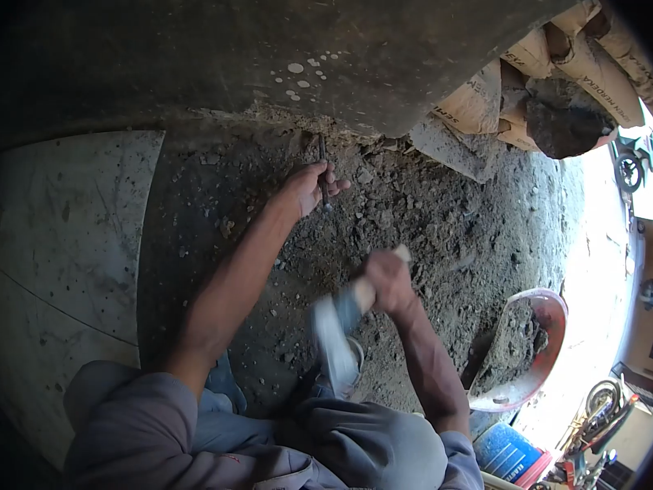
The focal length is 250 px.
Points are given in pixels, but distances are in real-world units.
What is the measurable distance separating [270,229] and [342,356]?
19.5cm

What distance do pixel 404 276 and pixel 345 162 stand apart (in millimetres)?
290

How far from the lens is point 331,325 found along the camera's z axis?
26.9cm

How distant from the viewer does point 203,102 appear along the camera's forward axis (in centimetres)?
29.9

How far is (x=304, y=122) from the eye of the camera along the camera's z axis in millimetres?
356

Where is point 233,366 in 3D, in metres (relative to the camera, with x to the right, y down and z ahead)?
(-0.224, 0.292, 0.524)

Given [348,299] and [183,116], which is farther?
[183,116]

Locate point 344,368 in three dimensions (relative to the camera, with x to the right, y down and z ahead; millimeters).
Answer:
(23, 147, 275)

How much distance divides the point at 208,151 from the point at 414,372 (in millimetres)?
605

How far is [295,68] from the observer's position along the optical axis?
8.58 inches

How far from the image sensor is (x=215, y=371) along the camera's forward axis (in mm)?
455

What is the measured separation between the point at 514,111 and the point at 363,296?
54.1 centimetres

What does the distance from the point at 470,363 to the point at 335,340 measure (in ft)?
2.055

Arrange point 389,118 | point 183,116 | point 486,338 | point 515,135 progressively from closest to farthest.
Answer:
point 389,118 → point 183,116 → point 515,135 → point 486,338

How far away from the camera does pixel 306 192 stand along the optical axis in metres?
0.378

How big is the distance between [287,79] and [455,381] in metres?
0.488

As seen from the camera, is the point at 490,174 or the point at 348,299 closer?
the point at 348,299

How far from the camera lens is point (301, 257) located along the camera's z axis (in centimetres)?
53.1

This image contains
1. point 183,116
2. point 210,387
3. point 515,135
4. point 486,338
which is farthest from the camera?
point 486,338

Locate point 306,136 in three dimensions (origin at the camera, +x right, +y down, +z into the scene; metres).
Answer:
(-0.042, -0.235, 0.506)

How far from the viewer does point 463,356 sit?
625mm

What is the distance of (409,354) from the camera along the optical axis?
0.367m

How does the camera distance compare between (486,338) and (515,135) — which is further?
(486,338)
